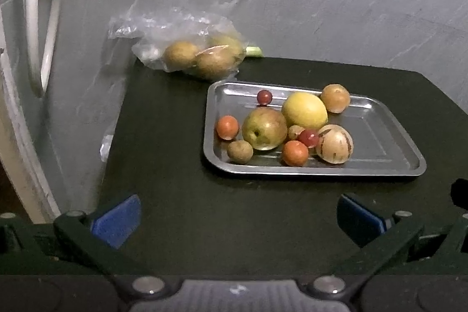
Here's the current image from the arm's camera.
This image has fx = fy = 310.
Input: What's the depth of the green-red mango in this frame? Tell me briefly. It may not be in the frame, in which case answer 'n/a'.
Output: That's 34.9 cm.
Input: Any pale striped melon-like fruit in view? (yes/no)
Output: yes
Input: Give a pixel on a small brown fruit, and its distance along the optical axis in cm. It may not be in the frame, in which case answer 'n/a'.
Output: [240, 152], 34.8 cm
